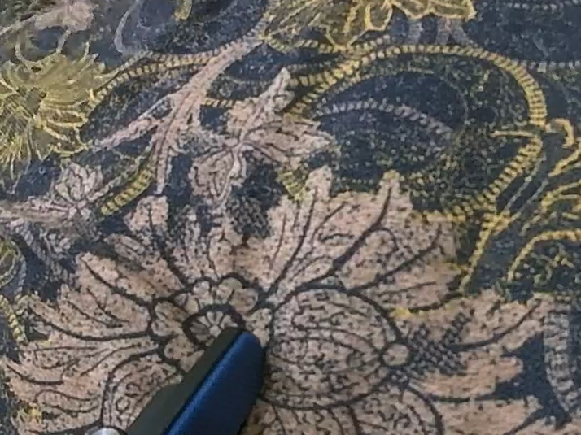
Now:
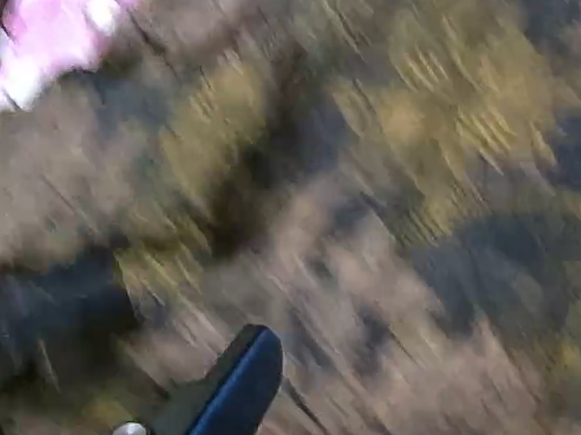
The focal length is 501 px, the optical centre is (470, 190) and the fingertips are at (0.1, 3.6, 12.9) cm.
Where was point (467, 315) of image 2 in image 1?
[379, 174]
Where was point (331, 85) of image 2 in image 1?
out of view
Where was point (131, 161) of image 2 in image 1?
[45, 37]
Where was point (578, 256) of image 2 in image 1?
[507, 118]
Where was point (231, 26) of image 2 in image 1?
out of view
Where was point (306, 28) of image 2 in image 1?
out of view
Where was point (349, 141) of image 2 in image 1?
[270, 10]
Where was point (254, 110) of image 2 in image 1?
out of view
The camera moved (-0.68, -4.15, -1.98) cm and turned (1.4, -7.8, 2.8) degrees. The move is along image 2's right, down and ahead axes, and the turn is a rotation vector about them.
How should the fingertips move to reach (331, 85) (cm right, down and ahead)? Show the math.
Match in image 1: out of view, so can't triangulate
Depth ≈ 21.9 cm
Right of the camera ≈ -6.3 cm
Down from the camera ≈ -4.8 cm
Offset = (right, down, depth) - fingertips = (-6.3, -4.8, 21.9) - (0.1, 3.6, 12.9) = (-6.4, -8.4, 9.0) cm
Between the fingers? no
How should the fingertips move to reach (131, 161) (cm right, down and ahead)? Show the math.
Match in image 1: (45, 37)
Lens distortion: too large to triangulate
Depth ≈ 20.1 cm
Right of the camera ≈ -16.4 cm
Down from the camera ≈ -1.4 cm
Offset = (right, down, depth) - fingertips = (-16.4, -1.4, 20.1) - (0.1, 3.6, 12.9) = (-16.5, -5.0, 7.2) cm
Between the fingers? no
